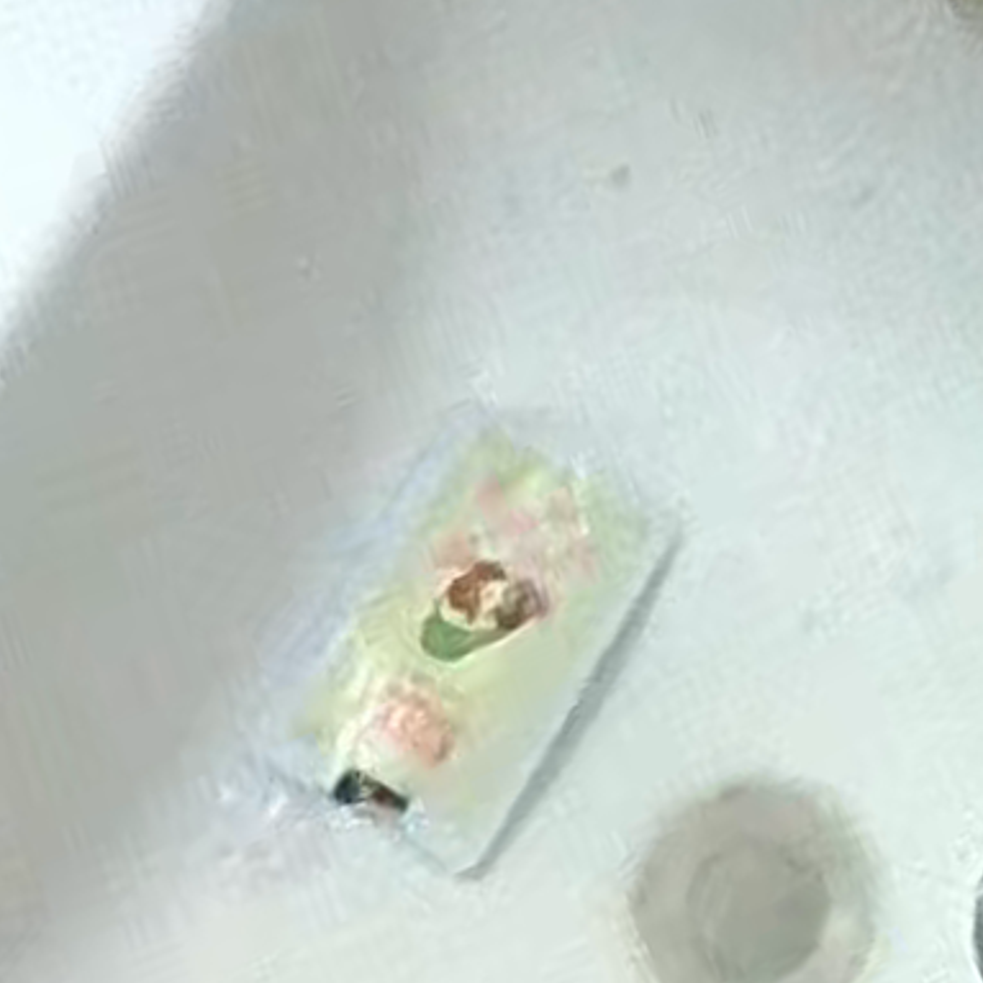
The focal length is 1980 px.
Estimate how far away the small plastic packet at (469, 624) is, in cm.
51.2
